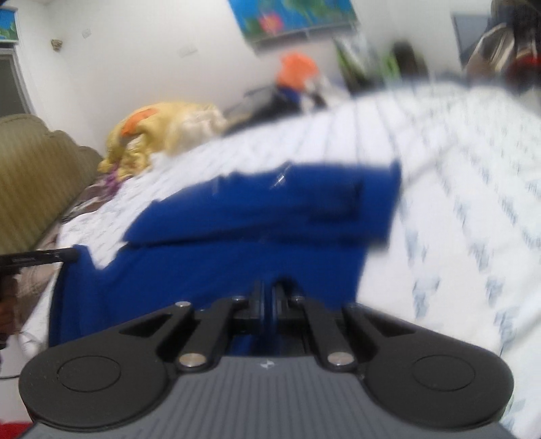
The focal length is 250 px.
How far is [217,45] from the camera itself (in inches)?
72.93

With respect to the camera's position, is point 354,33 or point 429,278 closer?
point 429,278

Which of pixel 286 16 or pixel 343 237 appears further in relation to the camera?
pixel 286 16

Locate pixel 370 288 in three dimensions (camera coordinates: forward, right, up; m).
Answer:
(0.195, 0.088, -0.052)

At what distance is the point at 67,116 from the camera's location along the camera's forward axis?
1.572m

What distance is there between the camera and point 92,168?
67.76 inches

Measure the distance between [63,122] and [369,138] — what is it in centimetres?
229.9

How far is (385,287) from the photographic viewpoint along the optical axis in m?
0.189

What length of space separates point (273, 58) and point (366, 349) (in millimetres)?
2519

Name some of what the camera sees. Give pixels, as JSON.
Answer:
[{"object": "upholstered headboard", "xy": [30, 178]}]

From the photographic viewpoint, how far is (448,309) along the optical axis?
146mm

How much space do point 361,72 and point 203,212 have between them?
2.326 meters

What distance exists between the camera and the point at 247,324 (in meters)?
0.086

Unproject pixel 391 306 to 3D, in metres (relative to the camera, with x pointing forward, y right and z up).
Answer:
(0.173, 0.098, -0.063)

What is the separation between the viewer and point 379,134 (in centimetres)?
44.0

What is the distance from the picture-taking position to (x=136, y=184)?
785 mm

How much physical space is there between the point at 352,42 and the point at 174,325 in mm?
2683

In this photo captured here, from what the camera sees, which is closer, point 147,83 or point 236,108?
point 236,108
